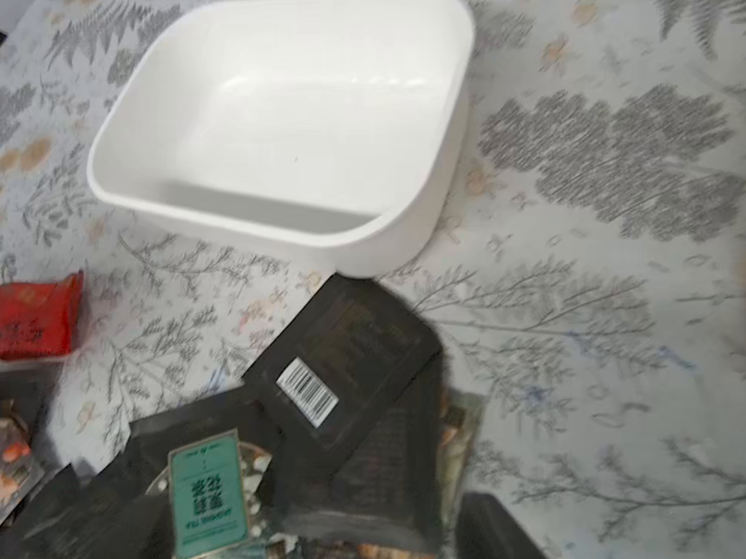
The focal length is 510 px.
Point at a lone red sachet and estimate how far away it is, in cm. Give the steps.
Position in the image: (25, 317)
Opposite edges: (23, 282), (27, 360)
Span in pixels = √((27 − 23)² + (360 − 282)²) = 78 px
True span ≈ 5.8 cm
Depth = focal length × true span / span in pixels = 510 × 5.8 / 78 = 37.9 cm
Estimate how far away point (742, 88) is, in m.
0.260
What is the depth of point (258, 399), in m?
0.280
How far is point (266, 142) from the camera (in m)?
0.379
